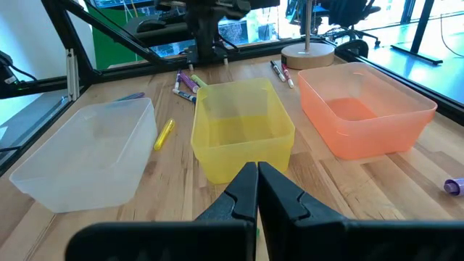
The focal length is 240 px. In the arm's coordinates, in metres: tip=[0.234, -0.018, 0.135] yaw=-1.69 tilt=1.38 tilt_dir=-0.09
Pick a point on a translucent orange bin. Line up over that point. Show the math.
Translucent orange bin: at (366, 133)
Going straight down, the gripper lands: below the image
Offset right in the image ≈ 0.137 m
Offset up in the image ≈ 0.159 m
Image right, in the arm's axes = (cos(yaw), sin(yaw)) = (cos(-1.69), sin(-1.69)) = (-0.119, -0.993)
Image up, in the arm's axes = (-sin(yaw), cos(yaw)) = (0.993, -0.119)
Move = offset right × image right + offset up × image up = 0.137 × (-0.119, -0.993) + 0.159 × (0.993, -0.119) = (0.142, -0.155) m
Target = tip + move = (0.234, -0.018) + (0.142, -0.155) = (0.376, -0.173) m
Distance to move = √(0.142² + (-0.155)²) = 0.210 m
Lined up to begin with (within 0.02 m)? 0.210 ≥ 0.02, so no
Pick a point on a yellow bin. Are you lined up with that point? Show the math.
Yellow bin: at (243, 127)
Going straight down, the gripper lands: below the image
Offset right in the image ≈ -0.014 m
Offset up in the image ≈ 0.272 m
Image right, in the arm's axes = (cos(yaw), sin(yaw)) = (cos(-1.69), sin(-1.69)) = (-0.119, -0.993)
Image up, in the arm's axes = (-sin(yaw), cos(yaw)) = (0.993, -0.119)
Move = offset right × image right + offset up × image up = -0.014 × (-0.119, -0.993) + 0.272 × (0.993, -0.119) = (0.272, -0.018) m
Target = tip + move = (0.234, -0.018) + (0.272, -0.018) = (0.506, -0.036) m
Distance to move = √(0.272² + (-0.018)²) = 0.273 m
Lined up (within 0.02 m)? 0.273 ≥ 0.02, so no
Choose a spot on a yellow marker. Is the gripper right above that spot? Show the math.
Yellow marker: at (170, 124)
Going straight down, the gripper lands: below the image
Offset right in the image ≈ -0.152 m
Offset up in the image ≈ 0.298 m
Image right, in the arm's axes = (cos(yaw), sin(yaw)) = (cos(-1.69), sin(-1.69)) = (-0.119, -0.993)
Image up, in the arm's axes = (-sin(yaw), cos(yaw)) = (0.993, -0.119)
Move = offset right × image right + offset up × image up = -0.152 × (-0.119, -0.993) + 0.298 × (0.993, -0.119) = (0.314, 0.115) m
Target = tip + move = (0.234, -0.018) + (0.314, 0.115) = (0.548, 0.097) m
Distance to move = √(0.314² + 0.115²) = 0.334 m
Lined up (within 0.02 m)? 0.334 ≥ 0.02, so no
